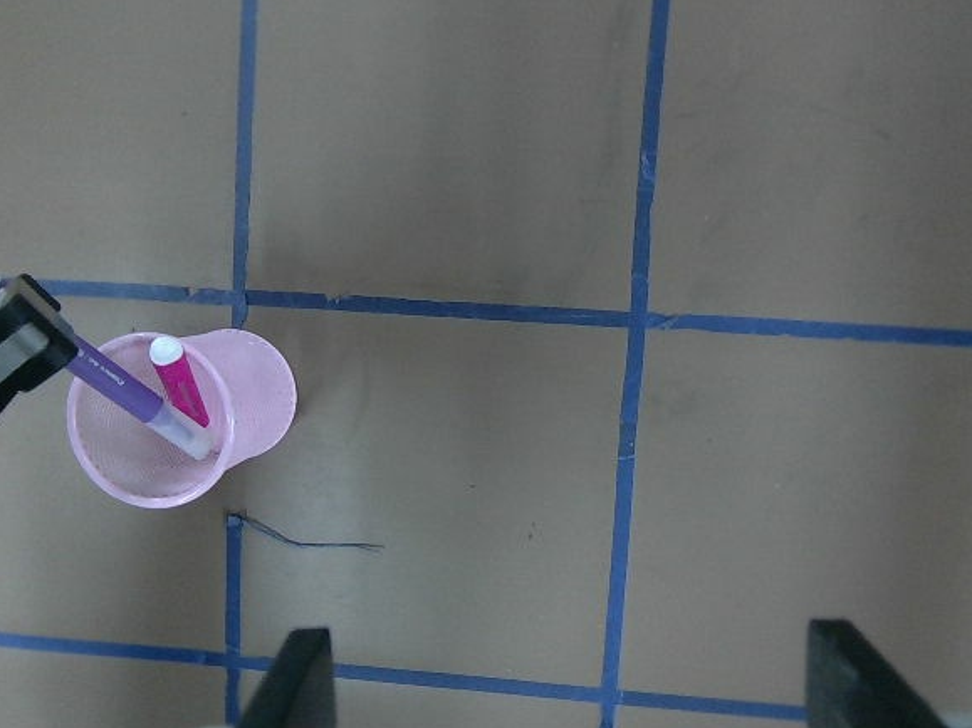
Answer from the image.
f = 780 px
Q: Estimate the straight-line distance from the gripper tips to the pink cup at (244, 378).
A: About 30.5cm.
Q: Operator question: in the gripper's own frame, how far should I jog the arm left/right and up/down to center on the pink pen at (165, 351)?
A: 17.9cm to the left, 3.8cm up.
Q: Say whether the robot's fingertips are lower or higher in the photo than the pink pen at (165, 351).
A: Lower.
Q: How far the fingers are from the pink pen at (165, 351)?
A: About 28.9cm.
